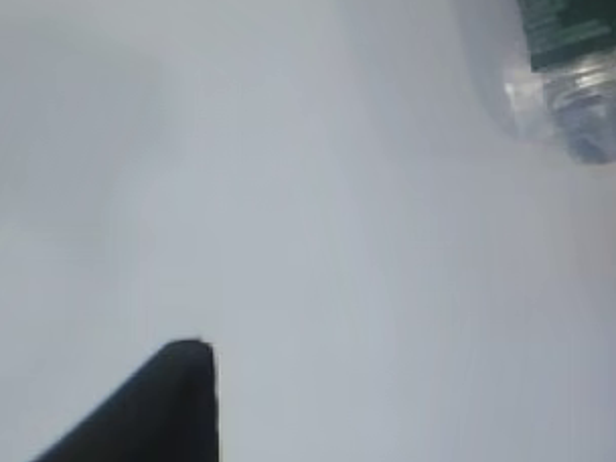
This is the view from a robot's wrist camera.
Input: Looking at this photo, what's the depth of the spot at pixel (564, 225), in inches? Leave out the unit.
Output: 12
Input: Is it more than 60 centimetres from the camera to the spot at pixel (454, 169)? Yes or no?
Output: No.
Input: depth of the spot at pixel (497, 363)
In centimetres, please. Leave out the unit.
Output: 31
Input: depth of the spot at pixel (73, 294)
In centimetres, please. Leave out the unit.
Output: 32
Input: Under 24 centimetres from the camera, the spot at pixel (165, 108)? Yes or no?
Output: No.
